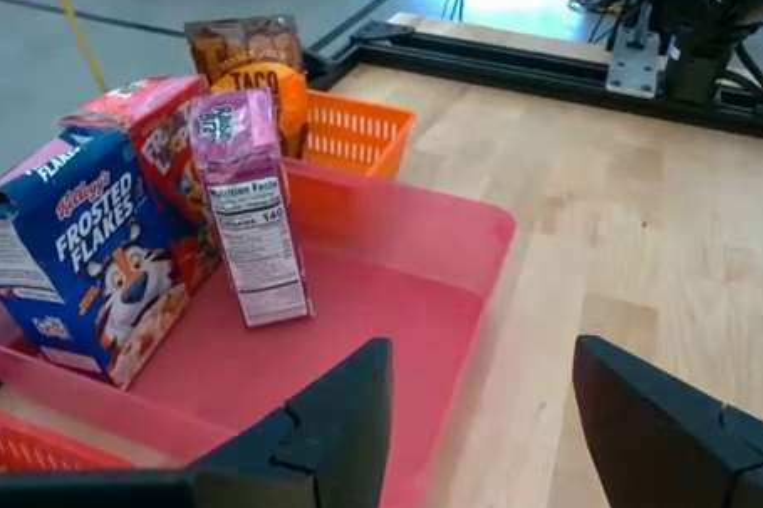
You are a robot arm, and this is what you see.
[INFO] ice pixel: not in view
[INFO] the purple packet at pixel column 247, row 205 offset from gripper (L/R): left by 3.9 inches
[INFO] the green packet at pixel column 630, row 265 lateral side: not visible
